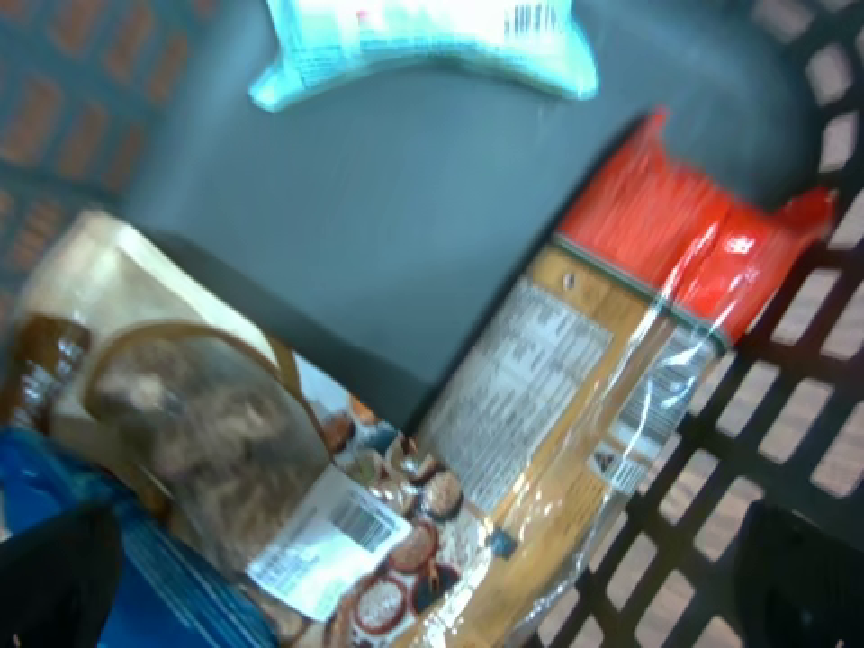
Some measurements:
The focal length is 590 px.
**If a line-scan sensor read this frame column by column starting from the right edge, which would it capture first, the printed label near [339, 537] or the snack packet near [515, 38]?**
the snack packet

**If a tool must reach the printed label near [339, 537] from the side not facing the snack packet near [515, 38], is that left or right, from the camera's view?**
left

